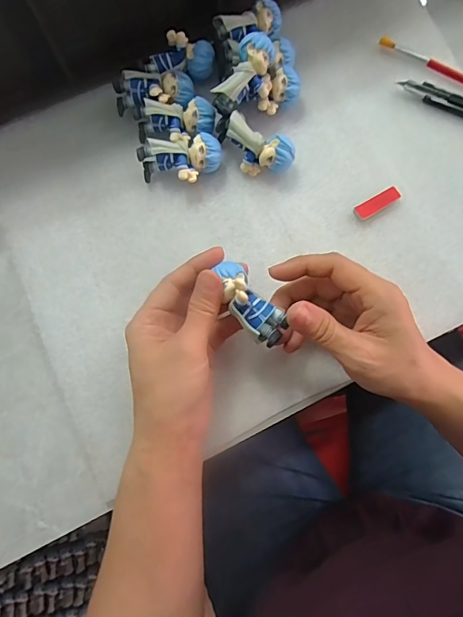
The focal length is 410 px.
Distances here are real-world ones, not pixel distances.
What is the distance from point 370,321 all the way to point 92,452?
0.681 feet

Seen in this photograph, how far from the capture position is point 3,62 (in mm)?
318

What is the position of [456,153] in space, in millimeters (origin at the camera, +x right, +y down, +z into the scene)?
(183, -126, 336)

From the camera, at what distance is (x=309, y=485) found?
47.9 centimetres

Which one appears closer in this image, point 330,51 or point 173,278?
point 173,278

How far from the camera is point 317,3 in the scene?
0.364m

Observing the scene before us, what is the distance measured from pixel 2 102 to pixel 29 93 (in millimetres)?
22

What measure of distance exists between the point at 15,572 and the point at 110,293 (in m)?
0.922

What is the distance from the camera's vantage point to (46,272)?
319 millimetres

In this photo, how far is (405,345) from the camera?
0.818 ft

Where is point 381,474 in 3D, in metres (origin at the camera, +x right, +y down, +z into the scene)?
(0.171, 0.188, 0.470)

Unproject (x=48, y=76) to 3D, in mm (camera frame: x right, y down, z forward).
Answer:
(-152, -193, 343)

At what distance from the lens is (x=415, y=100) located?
0.343 metres

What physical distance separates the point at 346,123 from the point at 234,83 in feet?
0.332

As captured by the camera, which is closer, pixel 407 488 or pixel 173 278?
pixel 173 278

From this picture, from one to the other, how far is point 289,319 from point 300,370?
0.232 ft

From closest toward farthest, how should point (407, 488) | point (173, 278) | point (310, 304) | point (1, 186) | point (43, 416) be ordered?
1. point (310, 304)
2. point (173, 278)
3. point (43, 416)
4. point (1, 186)
5. point (407, 488)

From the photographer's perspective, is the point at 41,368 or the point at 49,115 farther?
the point at 49,115

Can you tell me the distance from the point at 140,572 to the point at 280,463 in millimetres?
258

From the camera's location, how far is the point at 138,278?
0.321 meters

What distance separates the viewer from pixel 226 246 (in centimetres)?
32.4

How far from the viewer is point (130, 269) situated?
0.323 m

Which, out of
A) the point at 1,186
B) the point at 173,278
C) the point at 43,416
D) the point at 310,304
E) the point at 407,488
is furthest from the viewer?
the point at 407,488
